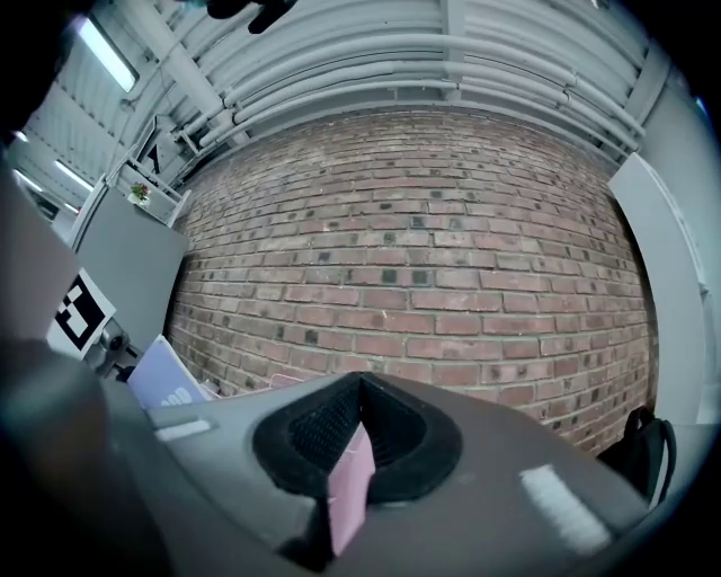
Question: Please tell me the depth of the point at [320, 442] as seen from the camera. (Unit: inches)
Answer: 2.4 inches, roughly.

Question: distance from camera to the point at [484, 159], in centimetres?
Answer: About 50.5 centimetres from the camera.

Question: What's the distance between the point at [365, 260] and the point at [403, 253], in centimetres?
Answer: 10.9 centimetres or so.

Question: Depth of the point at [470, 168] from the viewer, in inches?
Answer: 19.8 inches, roughly.

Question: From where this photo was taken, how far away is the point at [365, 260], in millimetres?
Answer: 474 millimetres.

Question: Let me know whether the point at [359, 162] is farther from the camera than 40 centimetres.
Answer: yes

